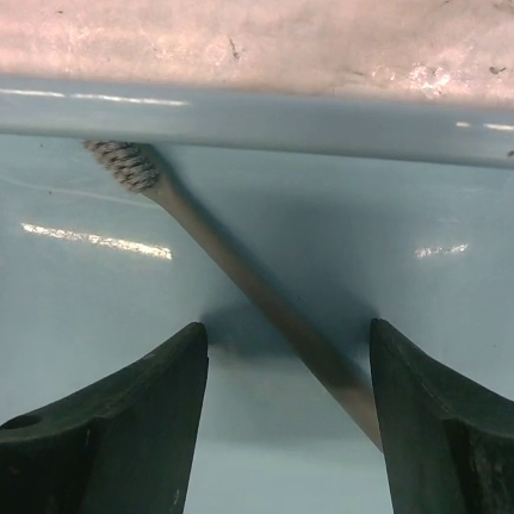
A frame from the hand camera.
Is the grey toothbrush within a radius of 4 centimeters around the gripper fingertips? no
